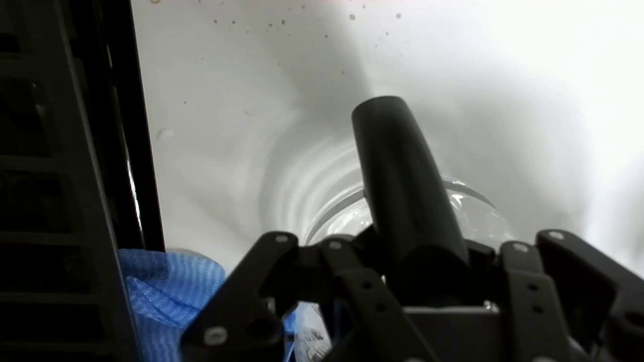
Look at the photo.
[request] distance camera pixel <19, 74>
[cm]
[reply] 17.9 centimeters
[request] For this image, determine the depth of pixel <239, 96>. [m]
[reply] 0.218 meters
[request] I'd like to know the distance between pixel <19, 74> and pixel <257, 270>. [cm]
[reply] 16.5 centimeters
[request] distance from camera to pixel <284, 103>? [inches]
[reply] 8.7 inches
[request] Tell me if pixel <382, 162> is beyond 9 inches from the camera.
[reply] no
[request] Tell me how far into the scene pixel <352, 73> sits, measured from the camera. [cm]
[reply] 21.4 centimeters
